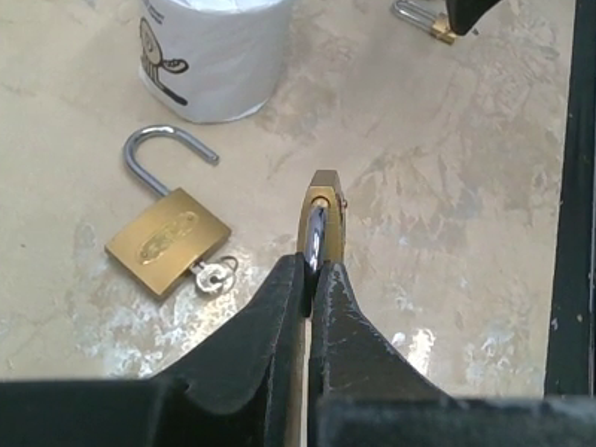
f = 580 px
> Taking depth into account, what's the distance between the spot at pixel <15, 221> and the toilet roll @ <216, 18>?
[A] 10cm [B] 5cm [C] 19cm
C
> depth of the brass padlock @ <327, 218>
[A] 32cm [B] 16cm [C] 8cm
B
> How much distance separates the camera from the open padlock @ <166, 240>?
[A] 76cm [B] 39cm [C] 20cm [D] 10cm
B
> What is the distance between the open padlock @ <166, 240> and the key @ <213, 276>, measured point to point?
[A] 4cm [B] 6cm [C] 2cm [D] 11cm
A
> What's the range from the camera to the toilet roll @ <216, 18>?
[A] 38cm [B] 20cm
A
